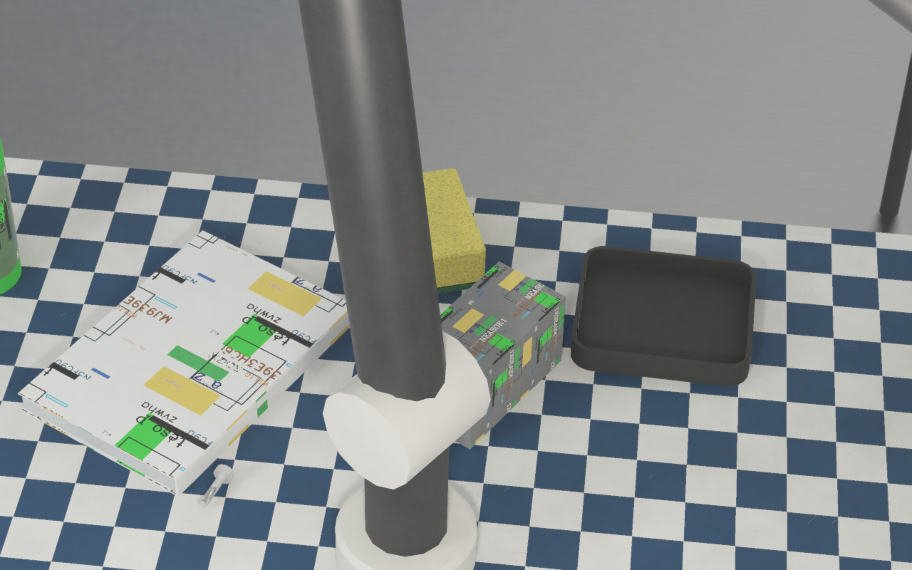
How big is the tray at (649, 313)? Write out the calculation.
True size ~ 13.8 cm
Opposite edges: (575, 306), (753, 325)
Size in pixels = sqrt((753 - 575)**2 + (325 - 306)**2) = 179 px
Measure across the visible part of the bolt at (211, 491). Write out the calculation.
True size ~ 3.5 cm
Opposite edges: (202, 506), (228, 467)
Size in pixels = sqrt((228 - 202)**2 + (506 - 467)**2) = 47 px
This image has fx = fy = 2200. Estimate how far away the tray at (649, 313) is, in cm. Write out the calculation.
Depth = focal length * true size / size in pixels = 2200 * 13.8 / 179 = 169.6 cm
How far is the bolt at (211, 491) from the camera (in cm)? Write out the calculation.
Depth = focal length * true size / size in pixels = 2200 * 3.5 / 47 = 163.8 cm
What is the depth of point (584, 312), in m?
1.714
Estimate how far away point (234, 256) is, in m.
1.730
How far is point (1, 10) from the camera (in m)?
3.546
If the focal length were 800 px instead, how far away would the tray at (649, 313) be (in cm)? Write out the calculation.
Depth = focal length * true size / size in pixels = 800 * 13.8 / 179 = 61.7 cm
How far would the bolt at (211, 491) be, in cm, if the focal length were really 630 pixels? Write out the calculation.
Depth = focal length * true size / size in pixels = 630 * 3.5 / 47 = 46.9 cm
